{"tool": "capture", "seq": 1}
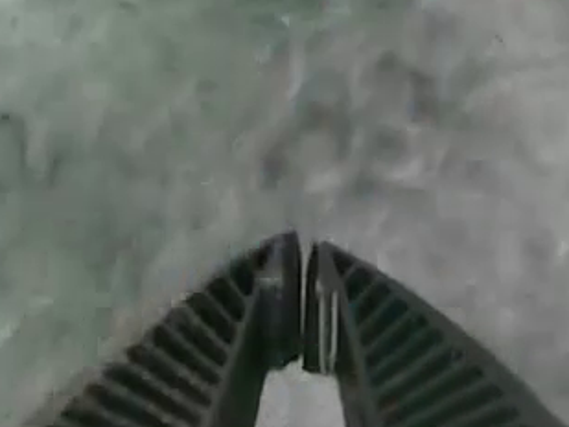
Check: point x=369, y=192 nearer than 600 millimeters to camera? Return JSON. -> {"answer": true}
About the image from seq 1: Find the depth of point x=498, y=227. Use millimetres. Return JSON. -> {"answer_mm": 260}
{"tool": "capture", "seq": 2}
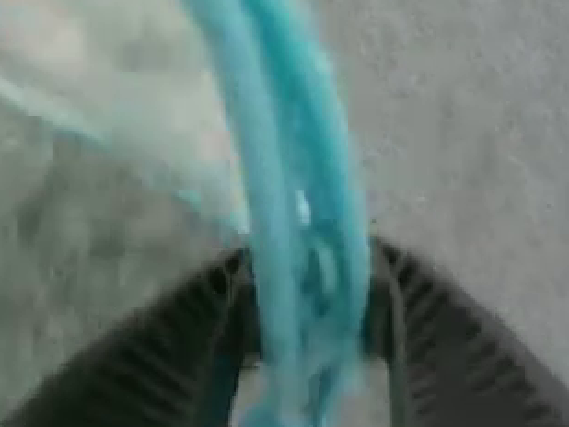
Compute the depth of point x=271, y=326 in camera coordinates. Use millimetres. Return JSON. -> {"answer_mm": 123}
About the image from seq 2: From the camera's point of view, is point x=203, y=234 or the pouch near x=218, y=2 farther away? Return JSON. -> {"answer": "point x=203, y=234"}
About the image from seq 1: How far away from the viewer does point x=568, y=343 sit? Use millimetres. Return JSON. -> {"answer_mm": 256}
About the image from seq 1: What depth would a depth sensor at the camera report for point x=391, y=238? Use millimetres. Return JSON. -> {"answer_mm": 254}
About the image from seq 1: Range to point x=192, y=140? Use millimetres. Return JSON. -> {"answer_mm": 251}
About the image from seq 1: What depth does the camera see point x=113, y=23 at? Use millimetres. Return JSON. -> {"answer_mm": 255}
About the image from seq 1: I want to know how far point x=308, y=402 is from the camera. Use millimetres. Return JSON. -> {"answer_mm": 243}
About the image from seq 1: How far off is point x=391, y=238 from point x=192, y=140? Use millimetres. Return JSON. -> {"answer_mm": 67}
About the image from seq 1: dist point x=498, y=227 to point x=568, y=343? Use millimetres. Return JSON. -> {"answer_mm": 41}
